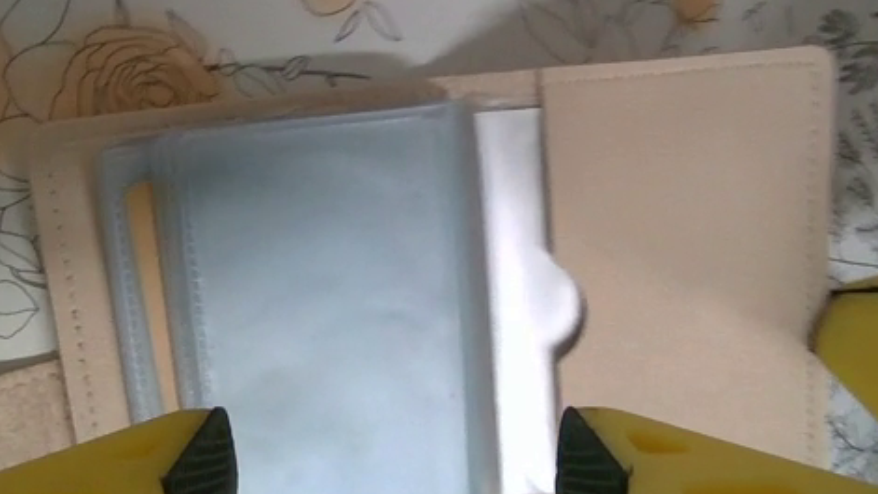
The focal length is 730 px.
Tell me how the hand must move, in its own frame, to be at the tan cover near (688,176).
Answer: It needs 2.5 in to the right, 0.2 in up and 2.7 in forward.
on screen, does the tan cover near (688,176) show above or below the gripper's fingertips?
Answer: In the picture, the tan cover near (688,176) is above the gripper's fingertips.
